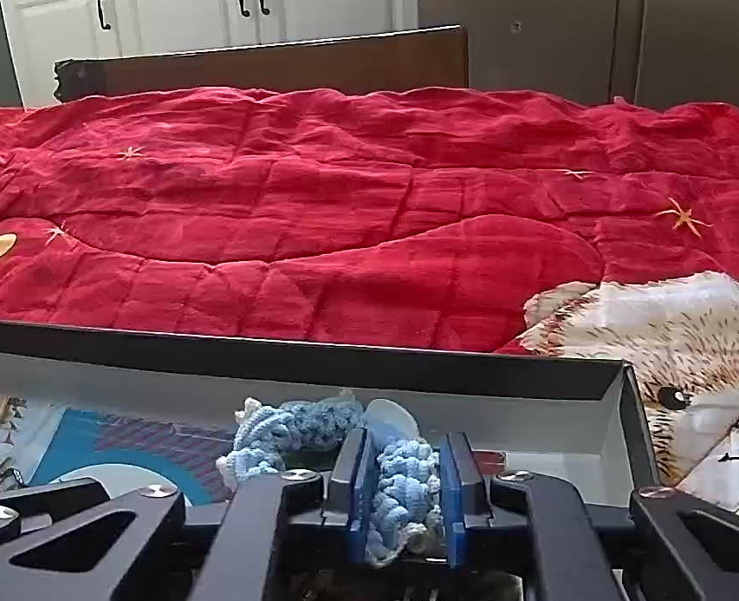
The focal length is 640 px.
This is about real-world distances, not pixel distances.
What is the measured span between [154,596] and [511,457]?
0.144 metres

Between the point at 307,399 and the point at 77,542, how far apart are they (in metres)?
0.130

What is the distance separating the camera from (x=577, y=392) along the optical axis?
0.189 m

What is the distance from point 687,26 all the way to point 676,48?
0.176 feet

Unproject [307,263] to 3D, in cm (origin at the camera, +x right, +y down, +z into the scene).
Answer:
(-2.8, -1.7, 29.8)

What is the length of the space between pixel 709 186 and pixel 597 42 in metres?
0.955

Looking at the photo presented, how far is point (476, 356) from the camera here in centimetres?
19.2

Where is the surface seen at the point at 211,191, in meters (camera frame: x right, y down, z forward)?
(-0.091, -0.063, 0.362)

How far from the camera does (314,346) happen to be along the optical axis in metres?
0.200

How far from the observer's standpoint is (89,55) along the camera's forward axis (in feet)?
5.726

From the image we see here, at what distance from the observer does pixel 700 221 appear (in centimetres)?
31.0

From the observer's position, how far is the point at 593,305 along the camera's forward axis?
263 millimetres

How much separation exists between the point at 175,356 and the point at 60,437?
5.7 cm

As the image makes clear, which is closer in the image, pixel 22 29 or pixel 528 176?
pixel 528 176

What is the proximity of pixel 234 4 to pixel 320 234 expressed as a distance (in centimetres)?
152.1

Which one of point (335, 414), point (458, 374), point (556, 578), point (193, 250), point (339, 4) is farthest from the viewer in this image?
point (339, 4)

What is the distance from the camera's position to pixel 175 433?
21.1cm

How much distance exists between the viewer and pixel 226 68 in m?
0.621

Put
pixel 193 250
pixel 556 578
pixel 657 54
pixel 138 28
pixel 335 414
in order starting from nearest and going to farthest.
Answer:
1. pixel 556 578
2. pixel 335 414
3. pixel 193 250
4. pixel 657 54
5. pixel 138 28

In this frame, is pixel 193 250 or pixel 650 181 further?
pixel 650 181

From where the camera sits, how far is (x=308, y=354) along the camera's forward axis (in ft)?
0.657

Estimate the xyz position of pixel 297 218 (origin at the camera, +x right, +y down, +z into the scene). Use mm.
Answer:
(-38, -43, 335)

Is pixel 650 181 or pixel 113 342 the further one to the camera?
pixel 650 181
